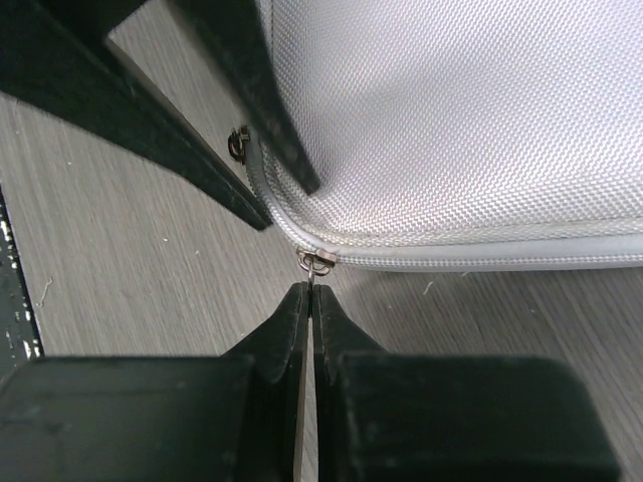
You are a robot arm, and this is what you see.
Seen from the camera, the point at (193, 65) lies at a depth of 0.251 m.
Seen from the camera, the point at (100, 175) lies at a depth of 0.258 m.
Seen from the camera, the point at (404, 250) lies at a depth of 0.120 m.
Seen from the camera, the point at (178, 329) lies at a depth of 0.235 m.
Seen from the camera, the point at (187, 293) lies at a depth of 0.236 m.
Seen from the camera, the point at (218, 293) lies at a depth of 0.232 m.
